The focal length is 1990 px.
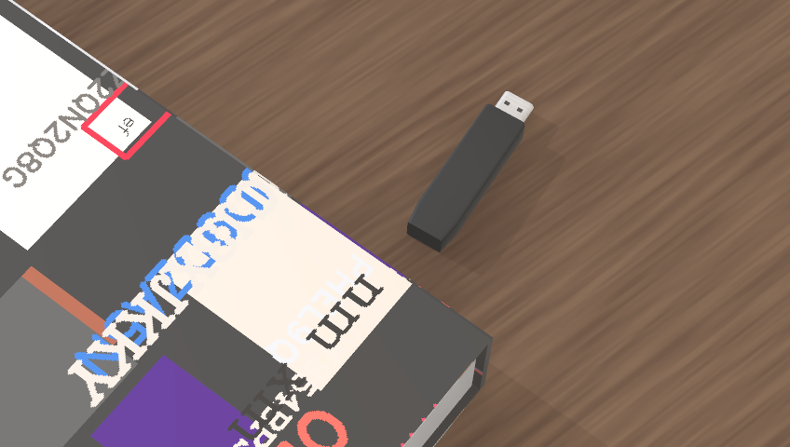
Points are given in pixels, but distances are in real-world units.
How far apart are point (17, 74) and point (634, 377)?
0.528 ft

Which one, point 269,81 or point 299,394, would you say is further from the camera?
point 269,81

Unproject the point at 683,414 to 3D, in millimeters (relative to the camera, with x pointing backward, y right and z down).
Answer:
(-461, 67, 44)

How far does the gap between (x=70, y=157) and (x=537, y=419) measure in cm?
12.3

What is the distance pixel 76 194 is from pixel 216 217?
0.032 meters

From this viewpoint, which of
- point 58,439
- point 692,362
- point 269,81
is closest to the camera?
point 58,439

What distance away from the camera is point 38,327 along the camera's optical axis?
17.17 inches

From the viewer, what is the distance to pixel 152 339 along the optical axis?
436mm

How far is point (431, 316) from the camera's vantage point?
0.440 m

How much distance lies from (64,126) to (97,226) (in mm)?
28

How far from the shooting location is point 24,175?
17.85 inches

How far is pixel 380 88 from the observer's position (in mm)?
499

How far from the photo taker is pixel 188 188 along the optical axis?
0.453m

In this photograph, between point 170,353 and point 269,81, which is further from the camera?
point 269,81

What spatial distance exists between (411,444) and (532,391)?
3.6 cm

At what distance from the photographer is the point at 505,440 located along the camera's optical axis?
457 millimetres

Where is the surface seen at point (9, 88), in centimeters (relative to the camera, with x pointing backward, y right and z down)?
(-46.4, -9.0, -3.2)

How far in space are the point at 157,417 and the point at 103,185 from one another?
5.8 cm

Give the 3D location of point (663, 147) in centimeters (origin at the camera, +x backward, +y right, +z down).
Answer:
(-49.4, 6.7, -1.9)

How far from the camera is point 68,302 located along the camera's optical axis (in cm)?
43.9

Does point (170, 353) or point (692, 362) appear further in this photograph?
point (692, 362)

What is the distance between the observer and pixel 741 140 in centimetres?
49.5

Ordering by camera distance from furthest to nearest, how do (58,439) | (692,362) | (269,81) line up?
(269,81) > (692,362) > (58,439)
